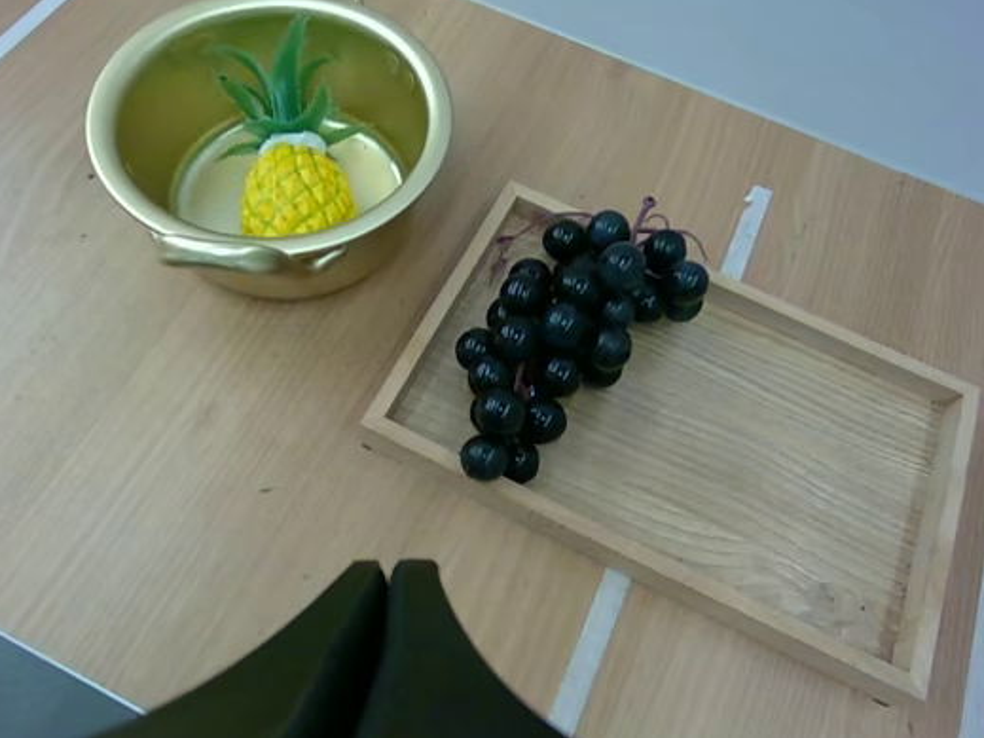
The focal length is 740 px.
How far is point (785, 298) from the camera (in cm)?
40.4
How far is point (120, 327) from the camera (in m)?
0.367
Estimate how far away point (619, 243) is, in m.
0.326
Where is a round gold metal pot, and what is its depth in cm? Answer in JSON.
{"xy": [414, 93], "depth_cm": 37.2}
